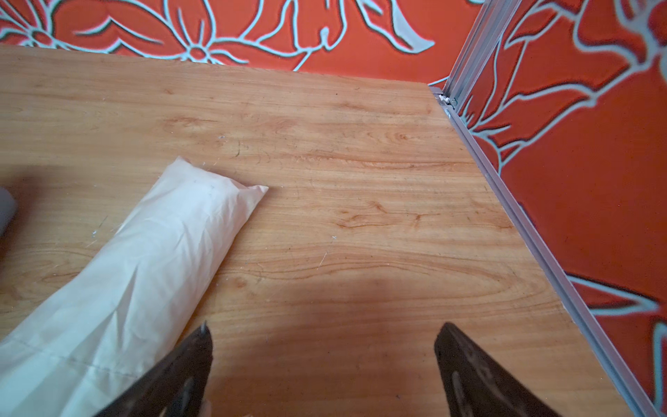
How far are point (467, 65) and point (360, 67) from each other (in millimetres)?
190

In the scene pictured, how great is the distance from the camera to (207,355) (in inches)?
3.61

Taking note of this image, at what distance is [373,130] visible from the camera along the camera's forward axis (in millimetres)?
314

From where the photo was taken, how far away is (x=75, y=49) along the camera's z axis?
1.252 feet

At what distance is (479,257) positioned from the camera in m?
0.210

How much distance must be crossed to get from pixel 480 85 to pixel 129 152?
508mm

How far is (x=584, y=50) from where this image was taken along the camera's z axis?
0.250 metres

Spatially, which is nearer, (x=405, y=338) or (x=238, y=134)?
(x=405, y=338)

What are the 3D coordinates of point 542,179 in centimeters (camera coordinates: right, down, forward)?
(26.6, -2.7, 28.6)

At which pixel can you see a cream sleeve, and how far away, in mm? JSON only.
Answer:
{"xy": [138, 275], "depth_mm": 128}

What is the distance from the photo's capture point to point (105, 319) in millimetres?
114

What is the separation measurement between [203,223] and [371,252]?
0.132 meters

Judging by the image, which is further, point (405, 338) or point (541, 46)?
point (541, 46)

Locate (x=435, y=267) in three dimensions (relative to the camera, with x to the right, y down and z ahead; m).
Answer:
(0.093, 0.051, 0.199)

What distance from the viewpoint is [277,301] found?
17.0cm

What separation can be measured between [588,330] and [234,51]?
56.7 cm

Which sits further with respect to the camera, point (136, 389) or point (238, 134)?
point (238, 134)

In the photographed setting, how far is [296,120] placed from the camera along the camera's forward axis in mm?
308
